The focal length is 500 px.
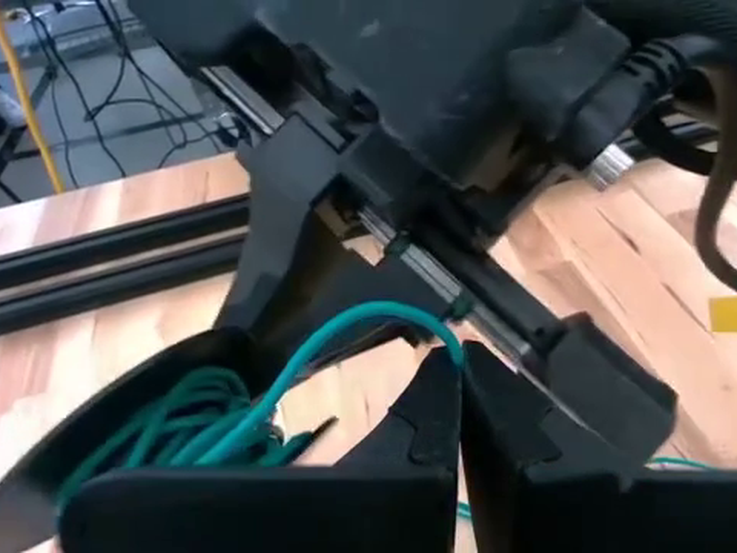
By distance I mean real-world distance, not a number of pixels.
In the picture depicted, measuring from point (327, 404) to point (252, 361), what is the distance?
179 mm

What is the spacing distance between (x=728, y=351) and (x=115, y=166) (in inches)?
87.05

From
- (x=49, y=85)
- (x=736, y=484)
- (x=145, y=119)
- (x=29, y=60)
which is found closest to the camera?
(x=736, y=484)

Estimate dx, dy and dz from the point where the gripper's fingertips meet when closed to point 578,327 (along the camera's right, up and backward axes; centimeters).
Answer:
(3.1, 0.8, -0.9)

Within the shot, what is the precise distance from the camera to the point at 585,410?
11.3cm

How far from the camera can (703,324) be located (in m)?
0.30

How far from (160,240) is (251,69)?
31.6 cm

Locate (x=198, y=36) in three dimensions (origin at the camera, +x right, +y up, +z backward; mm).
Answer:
(-46, 66, -141)

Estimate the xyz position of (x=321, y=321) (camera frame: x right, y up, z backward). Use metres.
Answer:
(-0.012, -0.012, -0.138)

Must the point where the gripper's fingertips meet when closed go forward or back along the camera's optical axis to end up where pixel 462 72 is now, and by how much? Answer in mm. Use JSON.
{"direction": "back", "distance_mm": 29}

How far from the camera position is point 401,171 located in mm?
123

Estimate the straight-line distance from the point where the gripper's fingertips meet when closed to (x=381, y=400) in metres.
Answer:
0.20

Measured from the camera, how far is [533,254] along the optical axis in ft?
1.21

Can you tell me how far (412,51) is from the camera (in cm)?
8.2

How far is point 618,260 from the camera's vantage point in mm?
349

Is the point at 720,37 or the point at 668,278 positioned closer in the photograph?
the point at 720,37

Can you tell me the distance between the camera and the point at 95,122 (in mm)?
2345

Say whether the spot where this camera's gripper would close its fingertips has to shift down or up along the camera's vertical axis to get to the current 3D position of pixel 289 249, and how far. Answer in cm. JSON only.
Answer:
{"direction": "up", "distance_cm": 2.7}

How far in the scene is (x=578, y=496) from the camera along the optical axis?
4.4cm

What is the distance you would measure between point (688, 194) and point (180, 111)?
2.22m

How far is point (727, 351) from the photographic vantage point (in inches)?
11.20

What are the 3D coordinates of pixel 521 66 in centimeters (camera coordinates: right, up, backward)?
(2.4, 3.3, -7.7)

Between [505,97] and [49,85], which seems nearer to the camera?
[505,97]

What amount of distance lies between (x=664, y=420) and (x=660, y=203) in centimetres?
33.4

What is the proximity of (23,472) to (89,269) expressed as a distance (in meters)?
0.37

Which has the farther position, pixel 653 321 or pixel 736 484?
pixel 653 321

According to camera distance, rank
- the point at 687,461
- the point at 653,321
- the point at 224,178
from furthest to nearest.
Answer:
the point at 224,178 > the point at 653,321 > the point at 687,461
